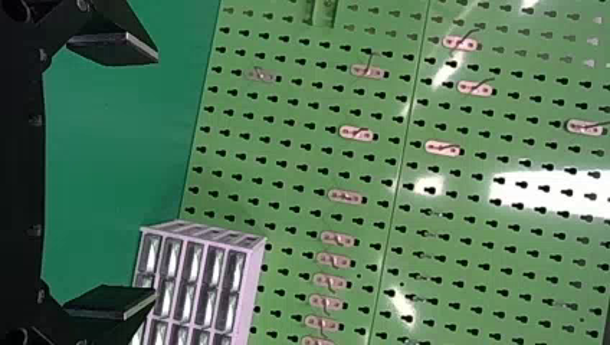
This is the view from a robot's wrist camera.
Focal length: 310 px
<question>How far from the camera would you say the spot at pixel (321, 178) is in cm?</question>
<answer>72.7cm</answer>
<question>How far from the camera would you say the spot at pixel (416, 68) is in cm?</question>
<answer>71.9cm</answer>
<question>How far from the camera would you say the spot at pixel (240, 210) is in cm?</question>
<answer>73.7cm</answer>
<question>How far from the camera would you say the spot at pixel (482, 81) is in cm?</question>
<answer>70.4cm</answer>
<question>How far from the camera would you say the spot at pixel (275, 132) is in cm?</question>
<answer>73.7cm</answer>
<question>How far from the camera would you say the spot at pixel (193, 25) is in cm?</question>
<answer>65.2cm</answer>
